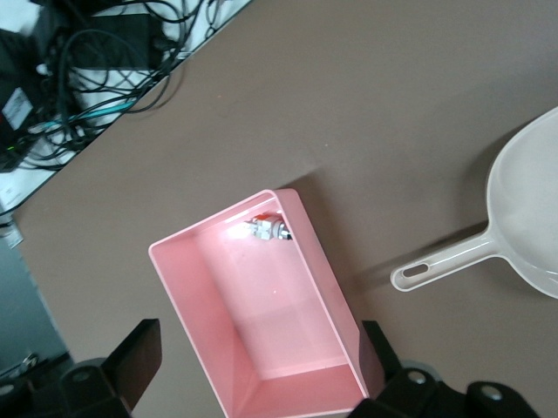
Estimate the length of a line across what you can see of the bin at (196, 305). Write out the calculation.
Physical size ≈ 25.0 cm
Edges: (196, 353), (338, 285)
Size in pixels = sqrt((338 - 196)^2 + (353 - 285)^2) = 157 px
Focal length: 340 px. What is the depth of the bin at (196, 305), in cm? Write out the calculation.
Depth = focal length * physical size / size in pixels = 340 * 25.0 / 157 = 54.1 cm
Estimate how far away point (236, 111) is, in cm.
53.5
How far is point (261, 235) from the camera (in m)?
0.52
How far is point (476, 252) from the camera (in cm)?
41.6
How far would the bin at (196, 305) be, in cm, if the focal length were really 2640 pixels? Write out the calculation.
Depth = focal length * physical size / size in pixels = 2640 * 25.0 / 157 = 420.4 cm
